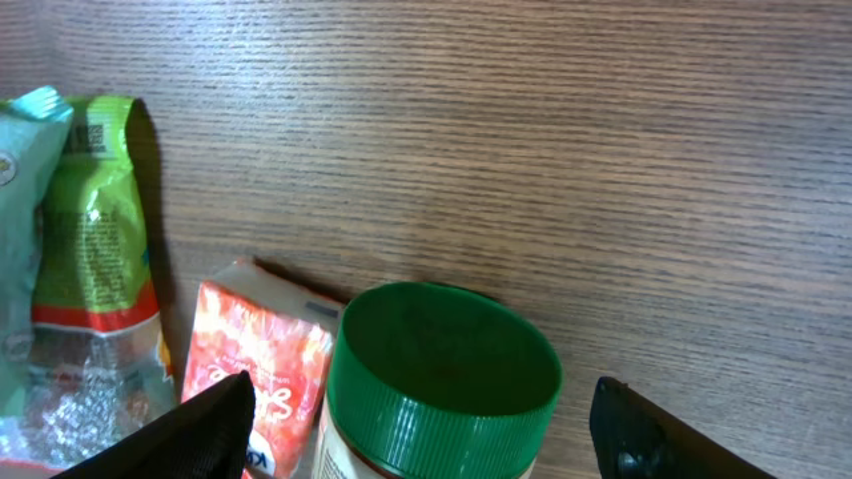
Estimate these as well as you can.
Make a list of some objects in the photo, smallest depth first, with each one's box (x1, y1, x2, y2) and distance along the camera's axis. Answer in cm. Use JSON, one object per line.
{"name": "green-lidded container", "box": [323, 282, 563, 479], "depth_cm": 10.3}
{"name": "red snack packet", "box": [182, 262, 342, 478], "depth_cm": 14.3}
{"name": "green snack bag", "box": [0, 97, 177, 468], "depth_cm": 17.1}

